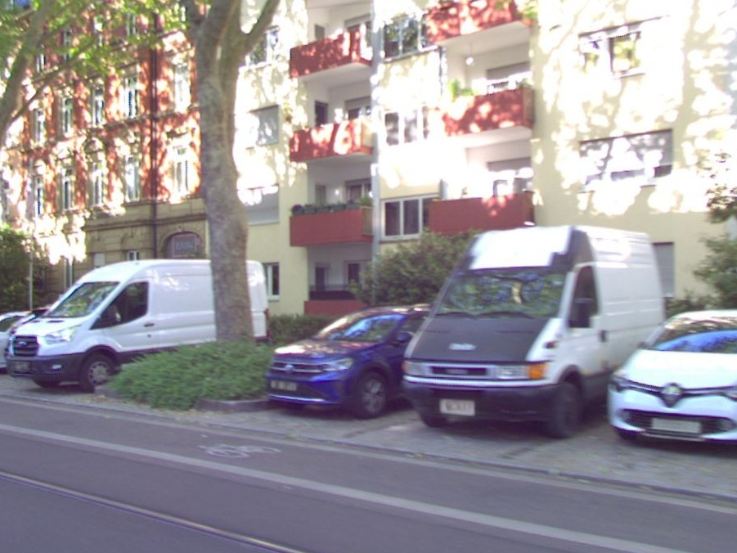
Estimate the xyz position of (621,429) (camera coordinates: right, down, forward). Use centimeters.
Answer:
(283, 167, 929)

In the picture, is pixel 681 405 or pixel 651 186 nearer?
pixel 681 405

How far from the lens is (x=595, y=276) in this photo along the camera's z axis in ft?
34.3

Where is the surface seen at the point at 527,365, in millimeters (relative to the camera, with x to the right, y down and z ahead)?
(1746, 958, 9097)

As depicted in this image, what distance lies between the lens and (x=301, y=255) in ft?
91.4

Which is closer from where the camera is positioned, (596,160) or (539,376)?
(539,376)

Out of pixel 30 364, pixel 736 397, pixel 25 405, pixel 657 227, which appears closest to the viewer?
pixel 736 397

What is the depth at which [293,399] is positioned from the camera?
11.1 meters

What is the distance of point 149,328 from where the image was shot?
15.4m

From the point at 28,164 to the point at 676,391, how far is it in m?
31.6

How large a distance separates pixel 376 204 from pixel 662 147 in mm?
8849

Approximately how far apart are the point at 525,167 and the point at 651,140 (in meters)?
4.24

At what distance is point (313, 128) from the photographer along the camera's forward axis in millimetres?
26634

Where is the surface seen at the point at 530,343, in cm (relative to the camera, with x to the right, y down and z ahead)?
(180, 73, 923)

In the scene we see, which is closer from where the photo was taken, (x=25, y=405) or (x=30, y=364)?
(x=25, y=405)

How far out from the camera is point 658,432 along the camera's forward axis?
8522 millimetres

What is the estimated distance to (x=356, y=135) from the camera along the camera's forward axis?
25585 millimetres

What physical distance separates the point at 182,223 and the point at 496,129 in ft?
47.0

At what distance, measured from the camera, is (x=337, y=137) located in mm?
25998

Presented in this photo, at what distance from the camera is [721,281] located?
1636 cm

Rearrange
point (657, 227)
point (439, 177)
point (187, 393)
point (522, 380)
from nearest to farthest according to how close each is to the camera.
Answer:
1. point (522, 380)
2. point (187, 393)
3. point (657, 227)
4. point (439, 177)

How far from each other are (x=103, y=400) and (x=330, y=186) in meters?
16.4

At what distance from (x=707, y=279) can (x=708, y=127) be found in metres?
4.37
